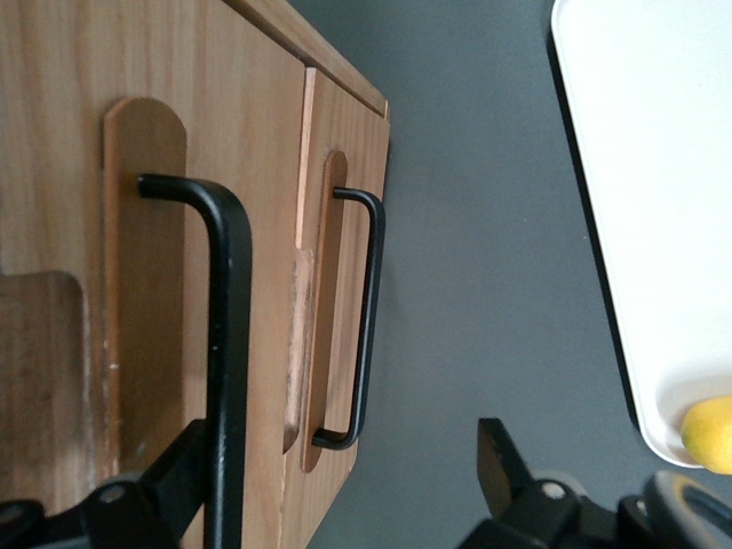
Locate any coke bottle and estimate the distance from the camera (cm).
This photo doesn't show any coke bottle.
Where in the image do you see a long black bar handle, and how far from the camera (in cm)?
(x=229, y=344), 13 cm
